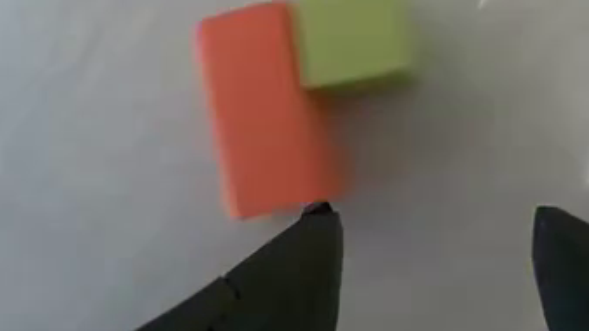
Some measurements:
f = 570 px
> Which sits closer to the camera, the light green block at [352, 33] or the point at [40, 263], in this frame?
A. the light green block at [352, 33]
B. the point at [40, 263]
A. the light green block at [352, 33]
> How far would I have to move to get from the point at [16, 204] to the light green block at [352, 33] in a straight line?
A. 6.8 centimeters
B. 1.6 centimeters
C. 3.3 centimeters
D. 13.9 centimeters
D. 13.9 centimeters
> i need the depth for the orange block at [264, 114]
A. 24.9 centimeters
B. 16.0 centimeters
B. 16.0 centimeters
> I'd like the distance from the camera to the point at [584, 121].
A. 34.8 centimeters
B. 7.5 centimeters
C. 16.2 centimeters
C. 16.2 centimeters
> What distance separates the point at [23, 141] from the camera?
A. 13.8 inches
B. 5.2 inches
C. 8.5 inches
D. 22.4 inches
C. 8.5 inches
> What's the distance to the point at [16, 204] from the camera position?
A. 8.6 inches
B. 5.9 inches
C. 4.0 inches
A. 8.6 inches
